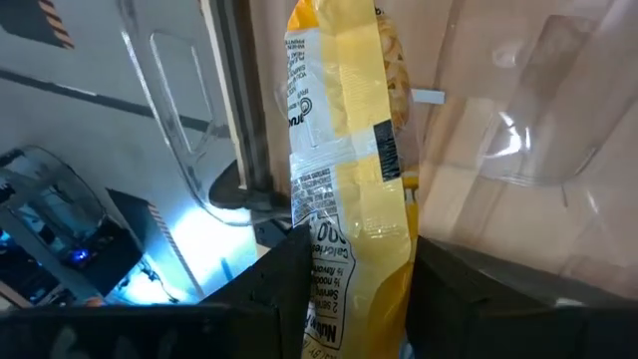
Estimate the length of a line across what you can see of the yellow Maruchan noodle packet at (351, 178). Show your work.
Physical size ≈ 3.8 cm
Edges: (290, 181), (417, 176)
Size in pixels = √((417 − 290)² + (181 − 176)²) = 127 px
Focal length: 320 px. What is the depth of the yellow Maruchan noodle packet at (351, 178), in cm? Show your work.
Distance = focal length × physical size ÷ size in pixels = 320 × 3.8 ÷ 127 = 9.6 cm
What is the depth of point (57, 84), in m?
2.00
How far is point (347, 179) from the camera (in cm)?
8.8
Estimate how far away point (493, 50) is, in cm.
18.6
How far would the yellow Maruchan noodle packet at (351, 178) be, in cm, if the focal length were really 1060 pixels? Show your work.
Distance = focal length × physical size ÷ size in pixels = 1060 × 3.8 ÷ 127 = 31.7 cm
